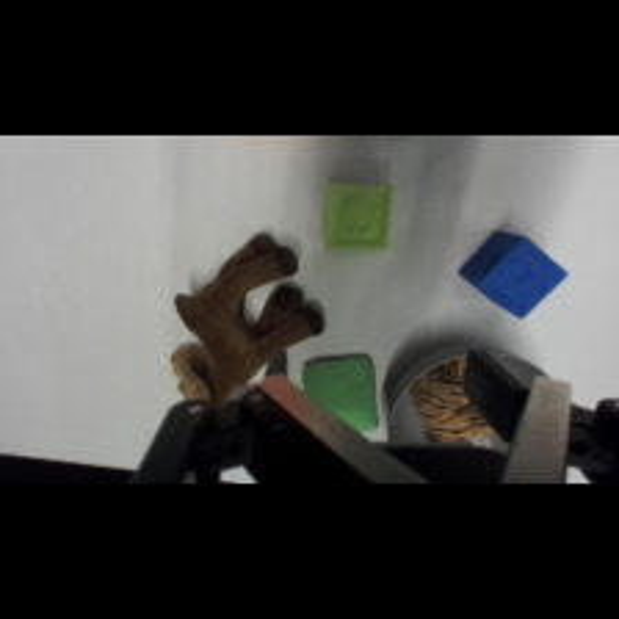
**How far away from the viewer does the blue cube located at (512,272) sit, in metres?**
0.298 m from the camera.

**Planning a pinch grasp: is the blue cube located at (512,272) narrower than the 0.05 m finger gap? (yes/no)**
No.

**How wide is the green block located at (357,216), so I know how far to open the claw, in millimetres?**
Looks like 56 mm.

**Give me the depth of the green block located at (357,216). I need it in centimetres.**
Around 29.3 cm.

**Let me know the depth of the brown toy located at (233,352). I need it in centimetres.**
Close to 33.6 cm.

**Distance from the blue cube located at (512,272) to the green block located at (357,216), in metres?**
Just about 0.147 m.

